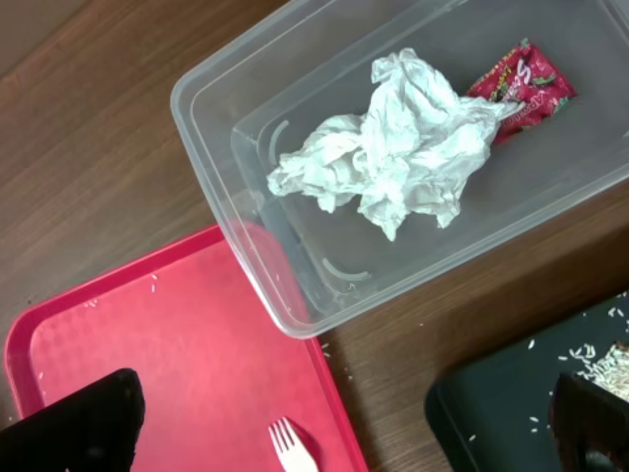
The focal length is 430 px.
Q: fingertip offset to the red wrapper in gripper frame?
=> Right: 12.9 cm, up: 4.5 cm, forward: 25.5 cm
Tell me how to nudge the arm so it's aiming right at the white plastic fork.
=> Left: 5.6 cm, down: 22.8 cm
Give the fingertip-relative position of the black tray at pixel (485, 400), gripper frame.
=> Right: 10.6 cm, down: 18.0 cm, forward: 17.2 cm
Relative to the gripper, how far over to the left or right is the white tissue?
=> Right: 3.5 cm
